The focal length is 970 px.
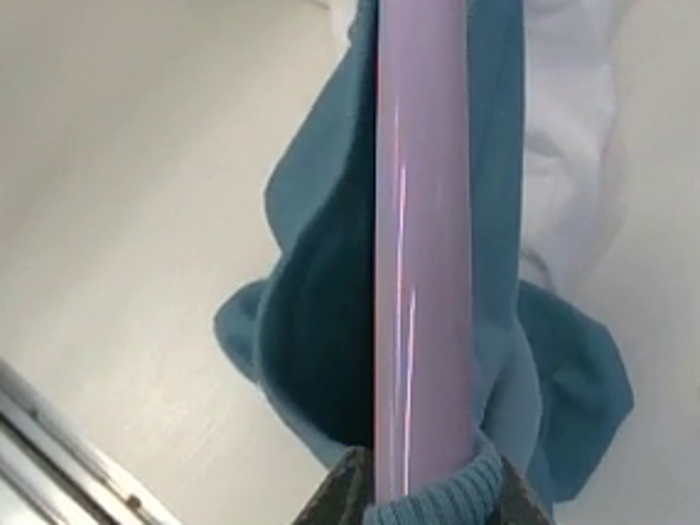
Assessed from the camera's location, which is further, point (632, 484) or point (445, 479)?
point (632, 484)

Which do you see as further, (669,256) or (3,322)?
(3,322)

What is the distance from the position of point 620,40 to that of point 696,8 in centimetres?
5.2

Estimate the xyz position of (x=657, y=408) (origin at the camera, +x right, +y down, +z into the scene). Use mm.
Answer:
(165, 78, 500)

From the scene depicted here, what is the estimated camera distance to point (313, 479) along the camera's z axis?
1.725ft

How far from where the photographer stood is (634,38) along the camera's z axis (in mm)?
592

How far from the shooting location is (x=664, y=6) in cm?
59.7

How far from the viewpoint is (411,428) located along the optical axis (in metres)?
0.112

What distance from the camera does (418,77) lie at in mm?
129

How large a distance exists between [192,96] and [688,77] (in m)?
0.313

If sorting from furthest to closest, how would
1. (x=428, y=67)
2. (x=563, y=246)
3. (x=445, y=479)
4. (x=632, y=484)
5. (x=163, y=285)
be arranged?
1. (x=163, y=285)
2. (x=563, y=246)
3. (x=632, y=484)
4. (x=428, y=67)
5. (x=445, y=479)

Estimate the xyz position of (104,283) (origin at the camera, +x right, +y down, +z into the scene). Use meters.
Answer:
(-0.147, 0.014, 0.601)

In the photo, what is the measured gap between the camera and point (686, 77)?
1.886ft

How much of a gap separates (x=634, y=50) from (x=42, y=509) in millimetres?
442

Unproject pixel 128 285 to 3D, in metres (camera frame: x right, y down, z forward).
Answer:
(-0.131, 0.015, 0.597)

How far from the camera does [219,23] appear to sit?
0.660 meters

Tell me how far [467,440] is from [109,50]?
0.605 m

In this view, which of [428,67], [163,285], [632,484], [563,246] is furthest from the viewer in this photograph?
[163,285]

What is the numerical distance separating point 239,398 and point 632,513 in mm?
227

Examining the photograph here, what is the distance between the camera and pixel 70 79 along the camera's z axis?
2.189ft

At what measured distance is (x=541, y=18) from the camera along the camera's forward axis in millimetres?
522

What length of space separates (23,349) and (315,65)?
25.1cm

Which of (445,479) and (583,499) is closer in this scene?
(445,479)
